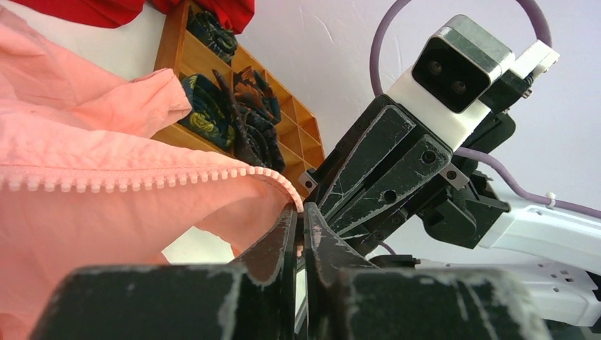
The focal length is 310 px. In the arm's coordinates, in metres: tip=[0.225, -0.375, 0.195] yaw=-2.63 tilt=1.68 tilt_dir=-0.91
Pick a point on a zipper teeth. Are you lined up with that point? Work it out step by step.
Zipper teeth: at (15, 182)
Going straight down, the gripper lands at: (236, 242)
Gap right in the picture ≈ -0.091 m
Gap up in the picture ≈ -0.027 m (as if seen from straight overhead; perspective puts the point's pixel above the landing spot)
Picture right, in the arm's axes = (cos(yaw), sin(yaw)) = (cos(-2.63), sin(-2.63)) = (-0.872, -0.490)
Picture up, in the arm's axes = (-sin(yaw), cos(yaw)) = (0.490, -0.872)
Move = gap right × picture right + gap up × picture up = -0.091 × (-0.872, -0.490) + (-0.027) × (0.490, -0.872) = (0.066, 0.068) m
Target = tip + move = (0.225, -0.375) + (0.066, 0.068) = (0.291, -0.307) m
Distance to move = √(0.066² + 0.068²) = 0.095 m
Lined up (within 0.02 m)? 0.095 ≥ 0.02, so no
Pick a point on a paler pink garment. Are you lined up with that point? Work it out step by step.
Paler pink garment: at (91, 212)
Going straight down, the gripper lands at: (236, 242)
Gap right in the picture ≈ -0.066 m
Gap up in the picture ≈ -0.020 m (as if seen from straight overhead; perspective puts the point's pixel above the landing spot)
Picture right, in the arm's axes = (cos(yaw), sin(yaw)) = (cos(-2.63), sin(-2.63)) = (-0.872, -0.490)
Picture up, in the arm's axes = (-sin(yaw), cos(yaw)) = (0.490, -0.872)
Move = gap right × picture right + gap up × picture up = -0.066 × (-0.872, -0.490) + (-0.020) × (0.490, -0.872) = (0.048, 0.050) m
Target = tip + move = (0.225, -0.375) + (0.048, 0.050) = (0.273, -0.325) m
Distance to move = √(0.048² + 0.050²) = 0.069 m
Lined up (within 0.02 m)? 0.069 ≥ 0.02, so no
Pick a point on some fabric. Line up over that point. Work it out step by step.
Fabric: at (211, 125)
Going straight down, the gripper lands at: (236, 242)
Gap right in the picture ≈ -0.011 m
Gap up in the picture ≈ 0.168 m
Picture right, in the arm's axes = (cos(yaw), sin(yaw)) = (cos(-2.63), sin(-2.63)) = (-0.872, -0.490)
Picture up, in the arm's axes = (-sin(yaw), cos(yaw)) = (0.490, -0.872)
Move = gap right × picture right + gap up × picture up = -0.011 × (-0.872, -0.490) + 0.168 × (0.490, -0.872) = (0.092, -0.141) m
Target = tip + move = (0.225, -0.375) + (0.092, -0.141) = (0.317, -0.516) m
Distance to move = √(0.092² + (-0.141)²) = 0.168 m
Already lined up (within 0.02 m)? 0.168 ≥ 0.02, so no
